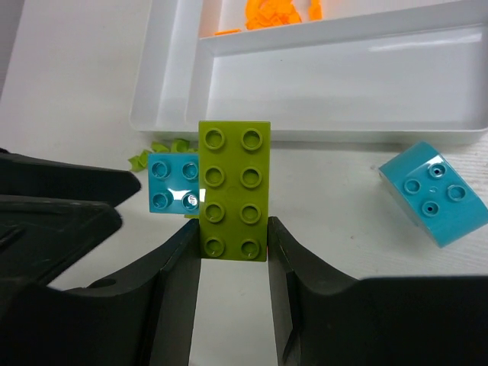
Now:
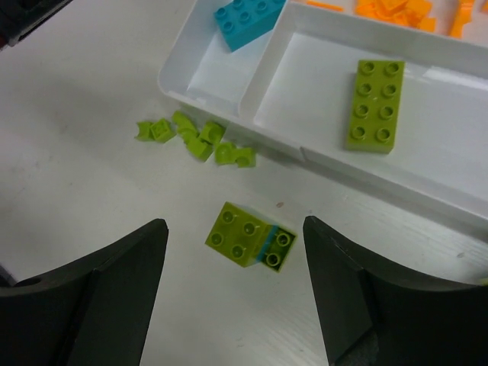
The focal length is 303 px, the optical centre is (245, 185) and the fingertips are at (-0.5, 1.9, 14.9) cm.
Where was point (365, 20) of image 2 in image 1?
[255, 32]
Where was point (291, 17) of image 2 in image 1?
[207, 49]
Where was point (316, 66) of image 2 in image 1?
[235, 74]
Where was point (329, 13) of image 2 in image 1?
[232, 36]
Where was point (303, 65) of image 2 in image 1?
[227, 77]
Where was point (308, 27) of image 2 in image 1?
[222, 51]
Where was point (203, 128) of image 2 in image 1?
[172, 146]
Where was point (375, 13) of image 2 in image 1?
[259, 23]
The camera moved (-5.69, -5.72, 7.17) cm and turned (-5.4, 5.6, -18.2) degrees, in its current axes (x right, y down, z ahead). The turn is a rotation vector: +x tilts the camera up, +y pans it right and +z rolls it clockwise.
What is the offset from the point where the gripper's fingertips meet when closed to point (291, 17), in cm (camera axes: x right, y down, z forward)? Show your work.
Match in image 1: (207, 49)
Lens distortion: small
With the camera's turn undone = (207, 49) rotated by (5.4, -5.6, 18.2) degrees = (226, 2)
Shift in x = 226 - 291 = -65 px
Pixels from centre = 226 - 245 = -19 px
Depth = (focal length * move right - pixels from centre * move ahead) / shift = (303 * (-5.69) - (-19) * 7.17) / (-65) = (-1724.07 - (-136.23)) / (-65) = -1587.84 / (-65) = 24.4 cm
Right of the camera ~ 3.8 cm
Down from the camera ~ -13.8 cm
Offset = (right, down, depth) - fingertips = (3.8, -13.8, 24.4) - (-0.5, 1.9, 14.9) = (4.3, -15.7, 9.5) cm
Between the fingers? no
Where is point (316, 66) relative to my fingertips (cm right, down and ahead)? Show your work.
Match in image 1: (235, 74)
Lens distortion: small
With the camera's turn undone = (235, 74) rotated by (5.4, -5.6, 18.2) degrees = (246, 38)
Shift in x = 246 - 316 = -70 px
Pixels from centre = 246 - 245 = 1 px
Depth = (focal length * move right - pixels from centre * move ahead) / shift = (303 * (-5.69) - 1 * 7.17) / (-70) = (-1724.07 - 7.17) / (-70) = -1731.24 / (-70) = 24.7 cm
Right of the camera = (x - centre x) * depth / focal length = (316 - 245) * 24.7 / 303 = 5.8 cm
Down from the camera = (y - centre y) * depth / focal length = (66 - 185) * 24.7 / 303 = -9.7 cm
Offset = (right, down, depth) - fingertips = (5.8, -9.7, 24.7) - (-0.5, 1.9, 14.9) = (6.3, -11.6, 9.8) cm
Between the fingers? no
